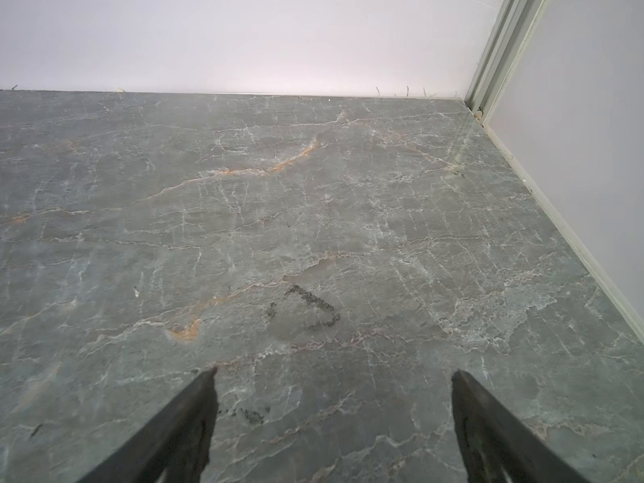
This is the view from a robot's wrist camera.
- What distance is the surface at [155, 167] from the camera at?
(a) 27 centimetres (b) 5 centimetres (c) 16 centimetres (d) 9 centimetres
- a
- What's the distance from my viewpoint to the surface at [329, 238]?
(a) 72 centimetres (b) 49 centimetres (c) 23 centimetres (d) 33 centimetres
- c
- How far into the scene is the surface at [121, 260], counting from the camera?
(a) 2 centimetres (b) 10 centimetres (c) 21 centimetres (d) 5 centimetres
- c
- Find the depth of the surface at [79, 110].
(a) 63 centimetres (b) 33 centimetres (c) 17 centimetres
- b
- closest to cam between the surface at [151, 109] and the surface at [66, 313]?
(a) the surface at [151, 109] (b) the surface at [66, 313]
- b
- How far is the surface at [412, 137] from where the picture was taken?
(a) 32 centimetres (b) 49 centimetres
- a
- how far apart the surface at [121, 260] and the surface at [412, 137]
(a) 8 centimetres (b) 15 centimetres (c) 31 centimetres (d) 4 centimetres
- c
